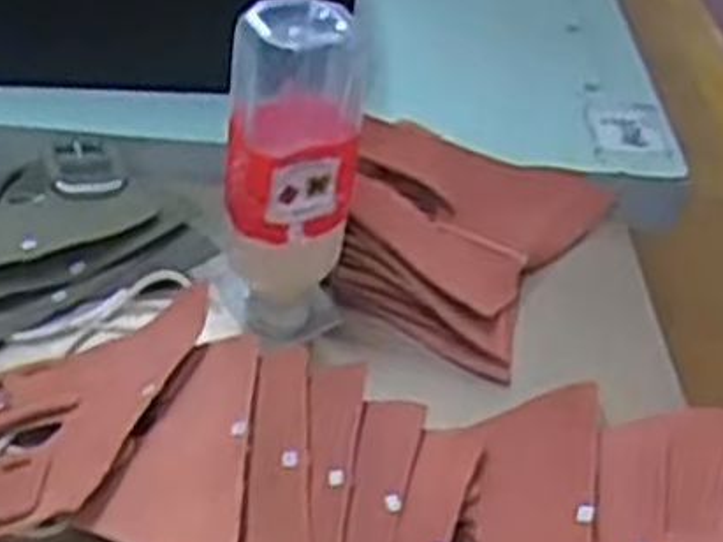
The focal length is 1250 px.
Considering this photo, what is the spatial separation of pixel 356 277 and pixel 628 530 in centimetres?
19.4

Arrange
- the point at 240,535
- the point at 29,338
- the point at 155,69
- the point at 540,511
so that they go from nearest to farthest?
the point at 240,535 → the point at 540,511 → the point at 29,338 → the point at 155,69

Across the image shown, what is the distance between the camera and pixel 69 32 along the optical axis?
747 mm

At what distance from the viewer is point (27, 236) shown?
630 mm

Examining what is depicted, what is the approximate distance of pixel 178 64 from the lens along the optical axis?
0.754 m

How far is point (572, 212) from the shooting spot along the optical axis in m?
0.743

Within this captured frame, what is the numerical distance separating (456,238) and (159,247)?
16.0 centimetres

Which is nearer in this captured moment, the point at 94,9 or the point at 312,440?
the point at 312,440

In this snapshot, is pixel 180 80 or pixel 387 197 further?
pixel 180 80

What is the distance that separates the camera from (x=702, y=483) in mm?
572

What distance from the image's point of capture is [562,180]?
0.733 m

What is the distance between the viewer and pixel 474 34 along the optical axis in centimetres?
92.4

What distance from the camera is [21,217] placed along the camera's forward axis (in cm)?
64.3

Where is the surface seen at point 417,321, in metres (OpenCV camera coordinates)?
(0.028, 0.025, 0.637)

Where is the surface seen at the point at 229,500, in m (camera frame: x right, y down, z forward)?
(-0.052, 0.090, 0.486)

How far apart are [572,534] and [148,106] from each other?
0.388 meters

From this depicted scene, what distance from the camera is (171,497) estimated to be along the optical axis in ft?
1.613

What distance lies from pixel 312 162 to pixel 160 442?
0.143 m

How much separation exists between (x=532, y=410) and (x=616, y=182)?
22.6cm

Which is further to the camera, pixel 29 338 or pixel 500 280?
pixel 500 280

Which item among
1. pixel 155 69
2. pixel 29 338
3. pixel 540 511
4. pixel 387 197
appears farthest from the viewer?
pixel 155 69

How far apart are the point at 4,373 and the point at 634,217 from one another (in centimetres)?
38.4

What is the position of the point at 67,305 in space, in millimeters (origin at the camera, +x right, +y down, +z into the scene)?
(-152, 18, 635)
